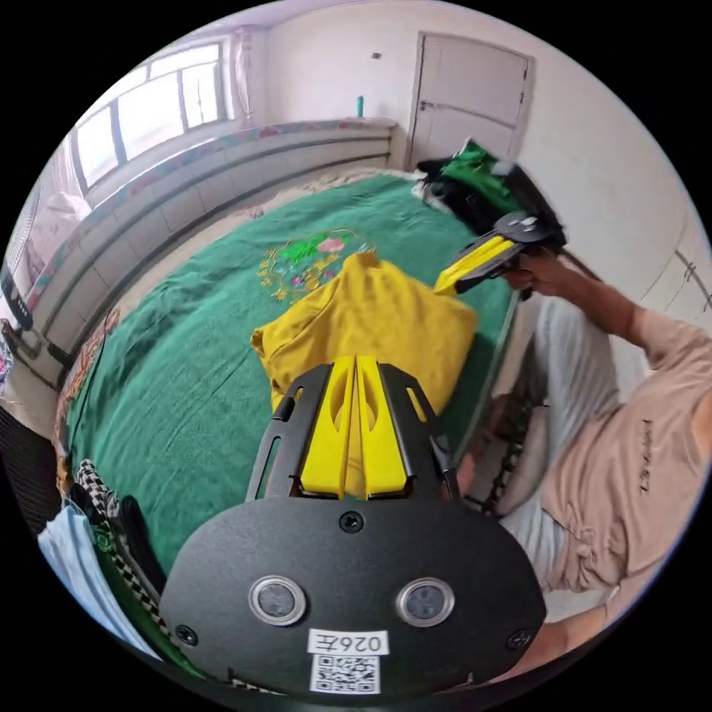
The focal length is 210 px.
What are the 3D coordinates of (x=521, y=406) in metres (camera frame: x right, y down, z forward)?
(0.405, 0.108, 0.421)

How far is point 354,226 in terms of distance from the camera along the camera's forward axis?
48.4cm

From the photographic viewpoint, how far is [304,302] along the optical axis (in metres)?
0.306

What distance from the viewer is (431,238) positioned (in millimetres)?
468

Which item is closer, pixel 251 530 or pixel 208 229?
pixel 251 530

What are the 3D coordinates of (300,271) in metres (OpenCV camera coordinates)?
(-0.121, -0.189, 0.398)

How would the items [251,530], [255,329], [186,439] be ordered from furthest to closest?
[255,329] > [186,439] > [251,530]

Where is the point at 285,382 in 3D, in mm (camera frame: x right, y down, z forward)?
(-94, 24, 256)

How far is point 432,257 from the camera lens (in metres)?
0.428

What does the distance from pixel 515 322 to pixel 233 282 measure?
0.600 metres

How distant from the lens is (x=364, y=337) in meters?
0.274

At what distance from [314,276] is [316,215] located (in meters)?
0.293

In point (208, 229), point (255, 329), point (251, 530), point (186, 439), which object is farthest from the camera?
point (208, 229)

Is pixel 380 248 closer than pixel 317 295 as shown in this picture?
No

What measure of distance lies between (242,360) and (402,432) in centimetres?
29.3

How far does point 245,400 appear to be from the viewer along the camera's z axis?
265mm

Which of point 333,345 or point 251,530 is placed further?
point 333,345

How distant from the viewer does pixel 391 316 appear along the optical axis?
0.288 metres

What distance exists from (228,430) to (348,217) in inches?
23.15

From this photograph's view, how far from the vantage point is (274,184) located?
0.982 metres

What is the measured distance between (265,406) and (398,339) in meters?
0.201

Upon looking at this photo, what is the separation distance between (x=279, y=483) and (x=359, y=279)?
12.53 inches

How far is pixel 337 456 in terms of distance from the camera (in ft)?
0.232
